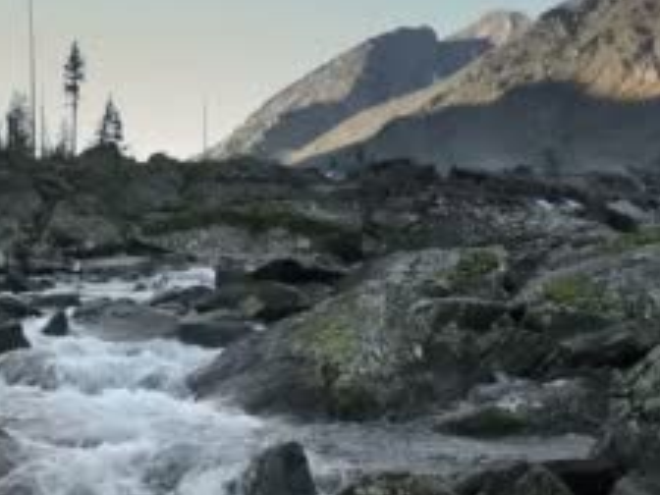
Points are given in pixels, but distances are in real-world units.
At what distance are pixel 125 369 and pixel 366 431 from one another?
530 centimetres

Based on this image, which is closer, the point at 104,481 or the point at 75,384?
the point at 104,481

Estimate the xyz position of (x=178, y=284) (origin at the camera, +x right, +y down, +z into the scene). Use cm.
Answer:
(-465, 112, 3263)

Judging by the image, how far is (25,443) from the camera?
1317 centimetres

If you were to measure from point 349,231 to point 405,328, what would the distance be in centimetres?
2753

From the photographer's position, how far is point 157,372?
57.9 ft

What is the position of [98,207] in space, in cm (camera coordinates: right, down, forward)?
(-1160, -200, 5321)

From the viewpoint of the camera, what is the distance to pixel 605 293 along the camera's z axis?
56.4ft

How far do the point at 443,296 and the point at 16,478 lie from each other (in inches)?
326

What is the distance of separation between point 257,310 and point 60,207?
31.6 metres

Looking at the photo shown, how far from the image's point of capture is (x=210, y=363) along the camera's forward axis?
56.7ft

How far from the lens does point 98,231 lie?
48.7m

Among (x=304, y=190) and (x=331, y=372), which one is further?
(x=304, y=190)

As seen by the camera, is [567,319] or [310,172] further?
[310,172]

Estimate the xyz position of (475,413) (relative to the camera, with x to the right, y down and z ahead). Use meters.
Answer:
(1.86, 2.17, 14.27)

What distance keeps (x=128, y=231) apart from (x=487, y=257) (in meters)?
32.2

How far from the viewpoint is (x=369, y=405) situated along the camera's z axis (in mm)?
15072

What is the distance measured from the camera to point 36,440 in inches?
533

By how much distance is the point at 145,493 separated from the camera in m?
11.4

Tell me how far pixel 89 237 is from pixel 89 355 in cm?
2989

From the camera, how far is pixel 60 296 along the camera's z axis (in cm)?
2788

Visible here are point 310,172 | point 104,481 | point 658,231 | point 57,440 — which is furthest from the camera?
point 310,172

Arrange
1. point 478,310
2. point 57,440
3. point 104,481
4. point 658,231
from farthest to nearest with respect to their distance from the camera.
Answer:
1. point 658,231
2. point 478,310
3. point 57,440
4. point 104,481
